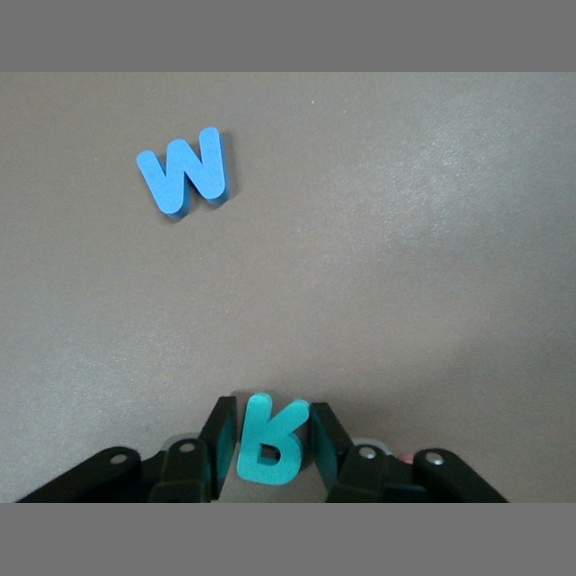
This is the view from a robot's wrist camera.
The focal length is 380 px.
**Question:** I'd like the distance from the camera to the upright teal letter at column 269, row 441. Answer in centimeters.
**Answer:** About 14.6 cm

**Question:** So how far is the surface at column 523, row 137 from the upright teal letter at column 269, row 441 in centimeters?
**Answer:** About 16.2 cm

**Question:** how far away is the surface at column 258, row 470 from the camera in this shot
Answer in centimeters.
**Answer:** About 14.5 cm

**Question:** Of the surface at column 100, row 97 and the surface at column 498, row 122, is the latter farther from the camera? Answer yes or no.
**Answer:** No

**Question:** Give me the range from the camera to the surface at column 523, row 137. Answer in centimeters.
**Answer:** About 15.2 cm

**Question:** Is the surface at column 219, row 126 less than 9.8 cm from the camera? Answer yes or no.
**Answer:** No

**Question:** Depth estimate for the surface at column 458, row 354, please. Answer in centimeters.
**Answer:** About 14.8 cm

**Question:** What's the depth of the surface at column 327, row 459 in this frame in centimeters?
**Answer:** About 12.0 cm

